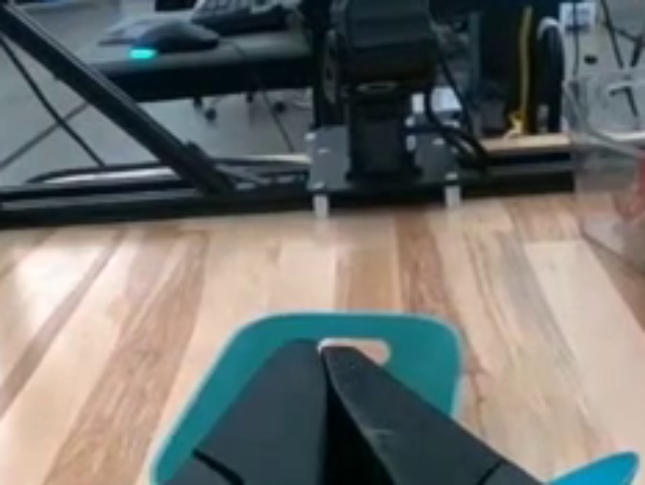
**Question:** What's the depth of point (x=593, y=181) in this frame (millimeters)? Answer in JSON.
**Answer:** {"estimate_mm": 643}

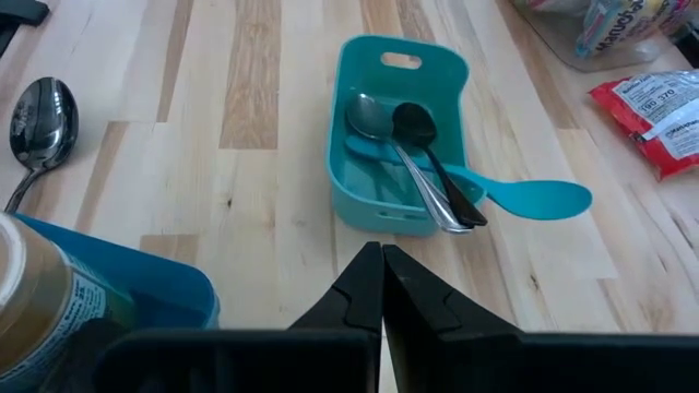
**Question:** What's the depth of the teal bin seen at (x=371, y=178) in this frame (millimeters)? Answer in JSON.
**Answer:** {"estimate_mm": 287}

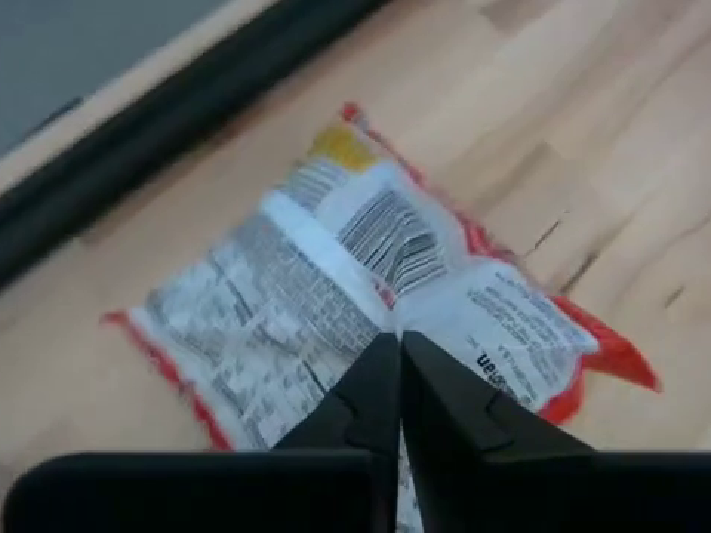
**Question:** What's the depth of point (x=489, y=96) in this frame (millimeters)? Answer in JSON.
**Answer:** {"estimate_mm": 215}

